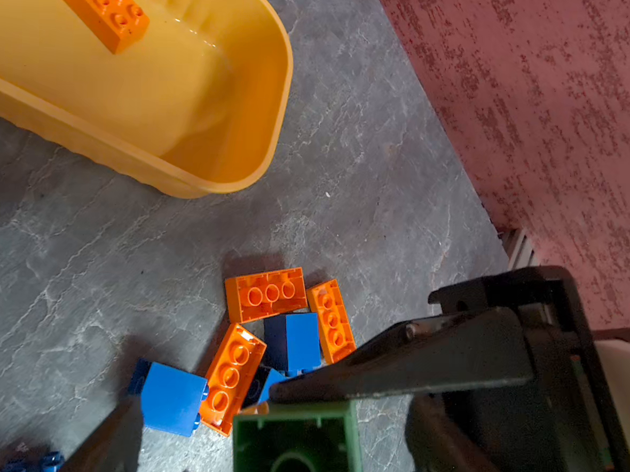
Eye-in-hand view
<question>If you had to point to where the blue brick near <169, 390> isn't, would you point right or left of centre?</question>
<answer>Right</answer>
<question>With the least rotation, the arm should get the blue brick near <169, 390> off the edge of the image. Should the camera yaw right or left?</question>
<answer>Right</answer>
